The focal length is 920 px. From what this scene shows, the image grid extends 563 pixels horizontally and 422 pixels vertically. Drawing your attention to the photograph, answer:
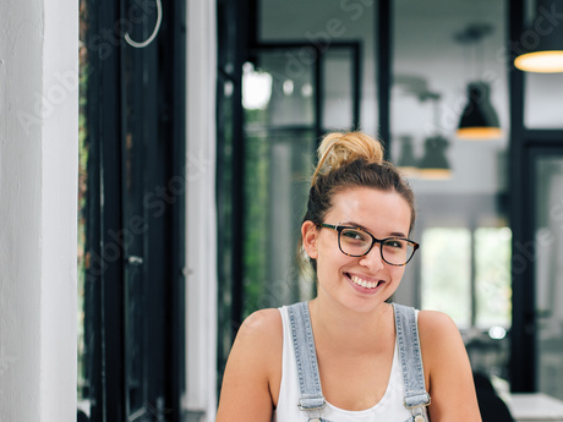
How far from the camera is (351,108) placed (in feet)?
19.8

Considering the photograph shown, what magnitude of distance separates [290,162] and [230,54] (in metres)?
0.83

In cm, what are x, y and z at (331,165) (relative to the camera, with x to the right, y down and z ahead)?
(10, -9, 185)

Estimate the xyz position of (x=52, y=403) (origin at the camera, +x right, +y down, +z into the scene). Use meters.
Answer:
(-0.38, 0.32, 1.59)

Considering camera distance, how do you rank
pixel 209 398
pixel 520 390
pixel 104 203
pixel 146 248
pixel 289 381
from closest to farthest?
pixel 289 381, pixel 104 203, pixel 146 248, pixel 209 398, pixel 520 390

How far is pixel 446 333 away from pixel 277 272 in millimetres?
4243

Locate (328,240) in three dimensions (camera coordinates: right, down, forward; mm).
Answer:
(86, 53, 1684)

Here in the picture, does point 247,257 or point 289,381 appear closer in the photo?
point 289,381

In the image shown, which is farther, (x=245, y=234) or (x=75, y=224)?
(x=245, y=234)

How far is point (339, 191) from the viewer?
172 centimetres

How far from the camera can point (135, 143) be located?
3187 millimetres

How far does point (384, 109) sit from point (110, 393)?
3.71m

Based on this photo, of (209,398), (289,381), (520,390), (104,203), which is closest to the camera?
(289,381)

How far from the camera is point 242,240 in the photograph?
6.00m

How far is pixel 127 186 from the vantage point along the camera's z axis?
299 cm

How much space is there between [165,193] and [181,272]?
0.37 meters

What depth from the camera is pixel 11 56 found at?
160cm

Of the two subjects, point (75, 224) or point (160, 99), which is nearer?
point (75, 224)

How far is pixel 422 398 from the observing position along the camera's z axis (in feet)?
5.37

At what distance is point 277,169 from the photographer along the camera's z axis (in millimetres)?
5972

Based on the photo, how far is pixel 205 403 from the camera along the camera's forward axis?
4004 mm

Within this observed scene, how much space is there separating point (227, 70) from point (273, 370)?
3626 mm

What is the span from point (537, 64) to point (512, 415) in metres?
2.57
